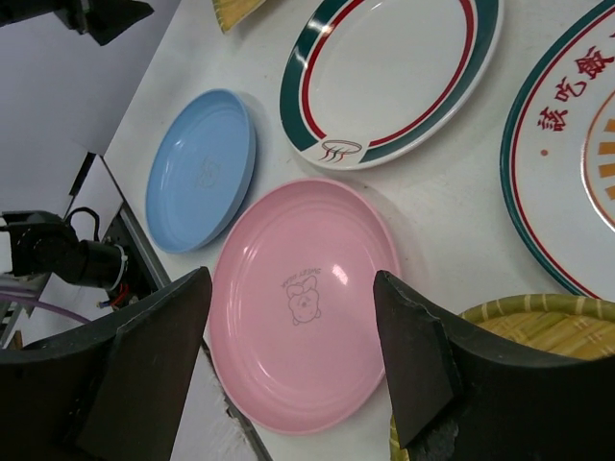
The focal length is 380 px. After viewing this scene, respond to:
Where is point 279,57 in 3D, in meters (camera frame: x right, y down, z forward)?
(-0.032, -0.202, 0.421)

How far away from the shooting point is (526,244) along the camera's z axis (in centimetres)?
20.3

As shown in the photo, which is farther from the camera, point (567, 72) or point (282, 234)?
point (282, 234)

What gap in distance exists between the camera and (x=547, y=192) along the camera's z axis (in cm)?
21.3

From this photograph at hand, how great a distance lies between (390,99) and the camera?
0.306 metres

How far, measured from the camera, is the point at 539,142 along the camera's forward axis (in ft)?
0.719

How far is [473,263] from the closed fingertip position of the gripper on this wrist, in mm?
144

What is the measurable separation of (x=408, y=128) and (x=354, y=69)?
94mm

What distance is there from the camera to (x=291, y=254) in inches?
13.21

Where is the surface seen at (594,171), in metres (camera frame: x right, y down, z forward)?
(0.158, -0.036, 0.205)

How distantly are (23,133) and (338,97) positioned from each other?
60.5 cm

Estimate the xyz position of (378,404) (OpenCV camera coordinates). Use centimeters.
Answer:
(4.8, 11.6, 25.8)

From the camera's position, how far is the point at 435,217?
0.862 feet

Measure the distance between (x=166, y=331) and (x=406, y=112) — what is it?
254 mm

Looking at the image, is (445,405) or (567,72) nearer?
(445,405)

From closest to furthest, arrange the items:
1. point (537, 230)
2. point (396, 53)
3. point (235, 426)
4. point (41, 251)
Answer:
point (537, 230), point (396, 53), point (235, 426), point (41, 251)

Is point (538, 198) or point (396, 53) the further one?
point (396, 53)

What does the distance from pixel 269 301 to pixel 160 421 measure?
0.240 m

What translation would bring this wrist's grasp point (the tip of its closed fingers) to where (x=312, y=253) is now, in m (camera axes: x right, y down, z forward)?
(0.011, -0.002, 0.172)

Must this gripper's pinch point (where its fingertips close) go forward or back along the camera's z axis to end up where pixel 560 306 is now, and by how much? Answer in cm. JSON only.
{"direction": "forward", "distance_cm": 3.2}

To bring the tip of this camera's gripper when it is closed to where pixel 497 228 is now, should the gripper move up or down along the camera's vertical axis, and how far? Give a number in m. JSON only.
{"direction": "up", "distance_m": 0.022}

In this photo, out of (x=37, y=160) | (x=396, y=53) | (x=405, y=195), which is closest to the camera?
(x=405, y=195)

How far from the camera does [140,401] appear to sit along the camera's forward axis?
3.46 inches

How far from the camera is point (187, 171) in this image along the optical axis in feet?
1.568

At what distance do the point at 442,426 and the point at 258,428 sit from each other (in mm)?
281

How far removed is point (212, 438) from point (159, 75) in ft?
1.824

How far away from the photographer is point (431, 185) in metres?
0.270
